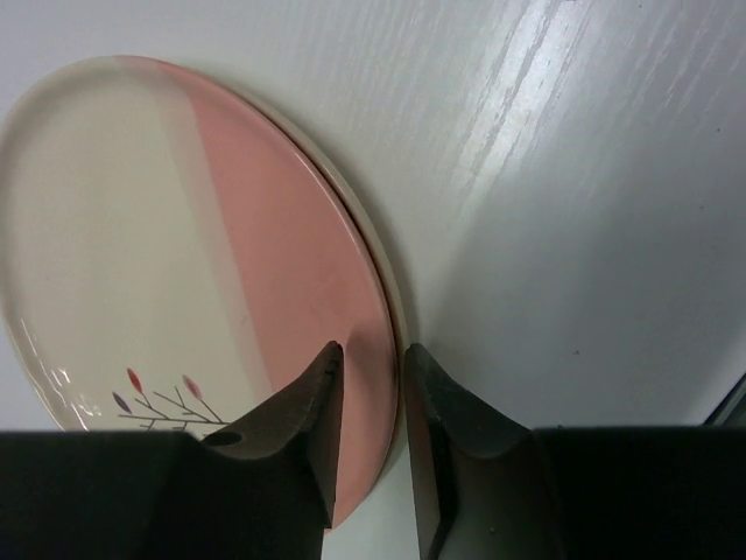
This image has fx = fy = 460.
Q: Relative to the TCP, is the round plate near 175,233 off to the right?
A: no
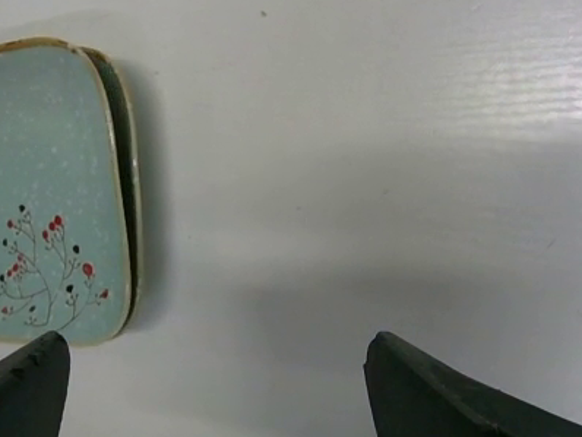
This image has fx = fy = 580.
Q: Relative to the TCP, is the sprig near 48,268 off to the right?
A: no
